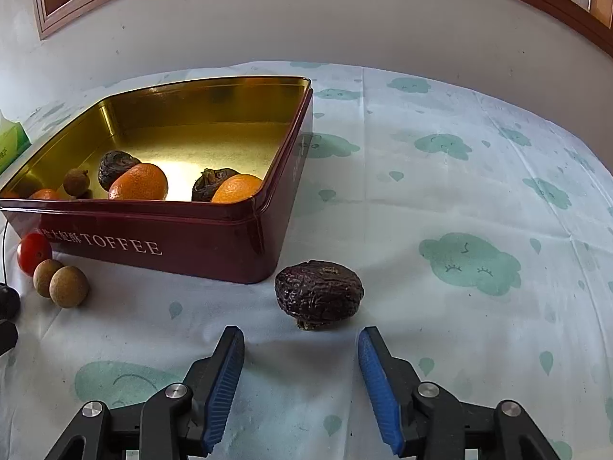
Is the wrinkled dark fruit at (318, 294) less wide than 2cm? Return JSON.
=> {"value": false}
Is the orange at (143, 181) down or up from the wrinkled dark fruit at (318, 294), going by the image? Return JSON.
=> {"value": "up"}
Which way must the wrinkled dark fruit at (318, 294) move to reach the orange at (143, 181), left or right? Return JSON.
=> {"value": "left"}
